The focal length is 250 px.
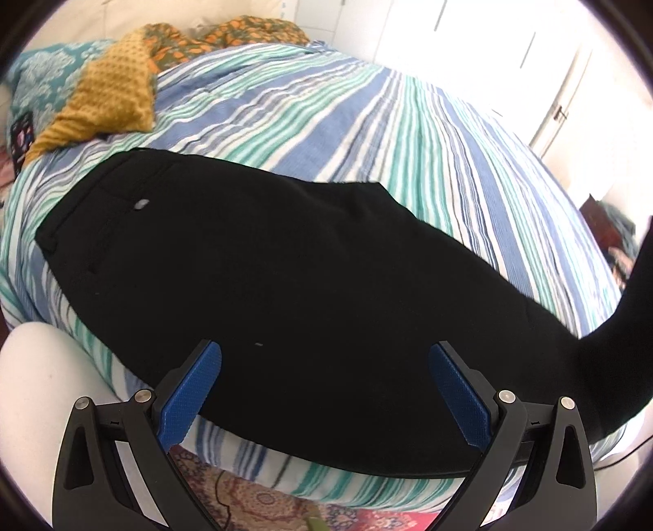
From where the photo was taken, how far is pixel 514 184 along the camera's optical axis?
0.408 metres

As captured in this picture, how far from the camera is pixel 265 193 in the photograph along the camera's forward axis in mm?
182

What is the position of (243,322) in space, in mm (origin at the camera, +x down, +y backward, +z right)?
(28, -129, -44)

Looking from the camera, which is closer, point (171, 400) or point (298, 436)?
point (171, 400)

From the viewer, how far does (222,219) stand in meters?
0.162

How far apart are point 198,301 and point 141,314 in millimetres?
38

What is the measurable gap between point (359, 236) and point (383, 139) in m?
0.253

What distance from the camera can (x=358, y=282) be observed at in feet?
0.537

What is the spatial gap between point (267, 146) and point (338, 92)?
330 millimetres

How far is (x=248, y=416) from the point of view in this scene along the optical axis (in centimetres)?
10.1

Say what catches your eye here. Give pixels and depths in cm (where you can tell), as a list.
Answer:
- mustard knit cloth (109,94)
- patterned rug (253,503)
- striped bedspread (367,121): 38.3 cm

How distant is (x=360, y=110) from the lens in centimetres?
41.7

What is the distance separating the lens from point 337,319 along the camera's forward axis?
0.143 metres

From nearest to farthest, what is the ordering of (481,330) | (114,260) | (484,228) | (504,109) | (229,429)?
(229,429)
(114,260)
(481,330)
(484,228)
(504,109)

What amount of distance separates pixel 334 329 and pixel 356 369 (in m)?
0.026

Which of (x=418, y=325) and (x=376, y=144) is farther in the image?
(x=376, y=144)

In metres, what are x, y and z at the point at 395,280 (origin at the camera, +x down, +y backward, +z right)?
(0.007, -0.173, 0.051)

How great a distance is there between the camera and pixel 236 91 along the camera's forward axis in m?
0.374
